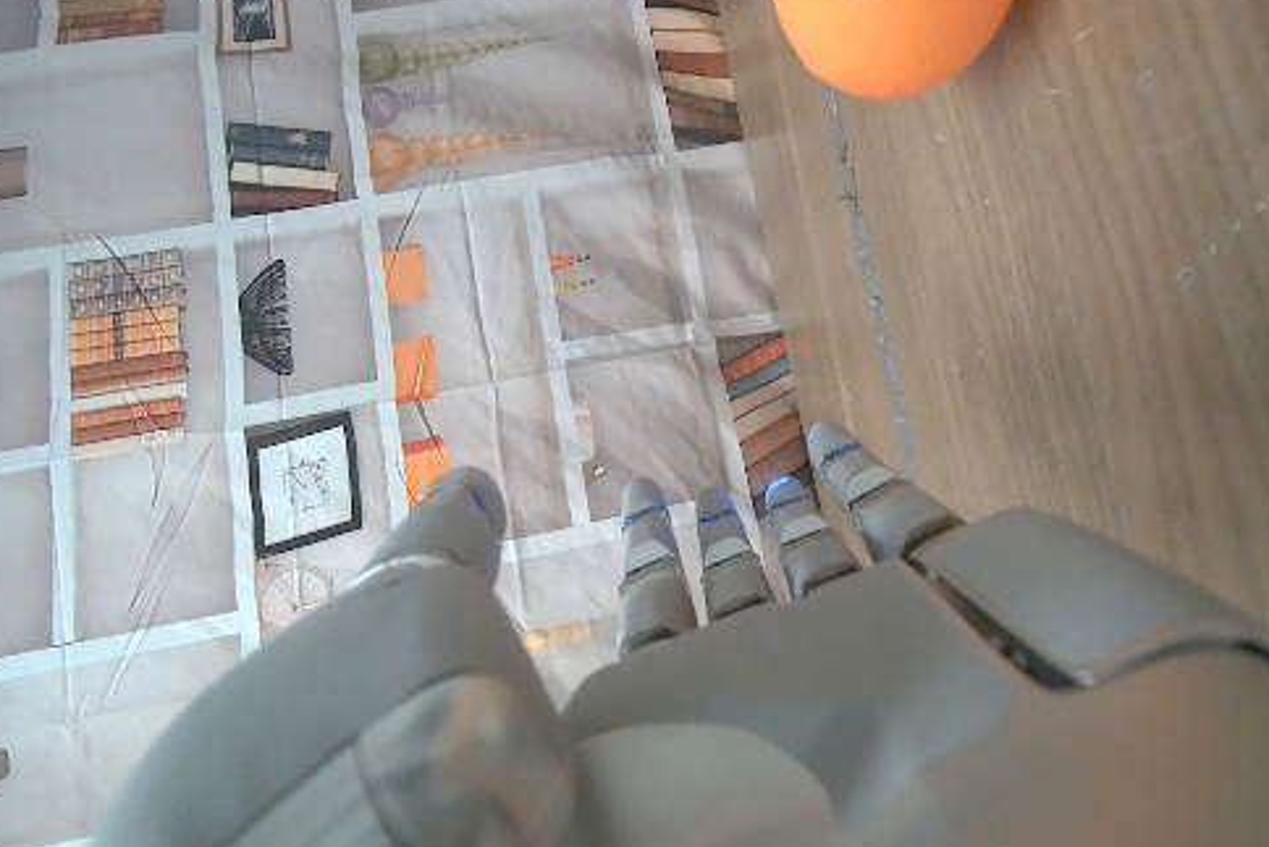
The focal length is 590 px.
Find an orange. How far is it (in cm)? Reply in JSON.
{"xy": [884, 35], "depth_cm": 16.5}
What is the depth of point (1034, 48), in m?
0.178
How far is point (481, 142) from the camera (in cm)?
61.4
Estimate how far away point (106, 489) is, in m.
0.535
